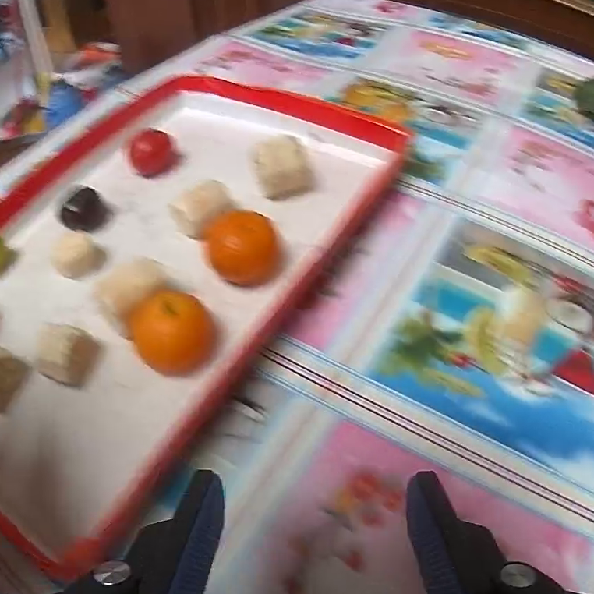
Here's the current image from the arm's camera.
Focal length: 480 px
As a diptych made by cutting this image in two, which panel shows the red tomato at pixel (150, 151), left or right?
left
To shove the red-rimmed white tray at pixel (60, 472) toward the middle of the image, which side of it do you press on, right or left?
left
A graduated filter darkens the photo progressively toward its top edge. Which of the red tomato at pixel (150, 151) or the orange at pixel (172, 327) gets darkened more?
the red tomato
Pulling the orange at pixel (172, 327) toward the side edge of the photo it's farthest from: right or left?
right
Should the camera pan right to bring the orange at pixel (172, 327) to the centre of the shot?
no
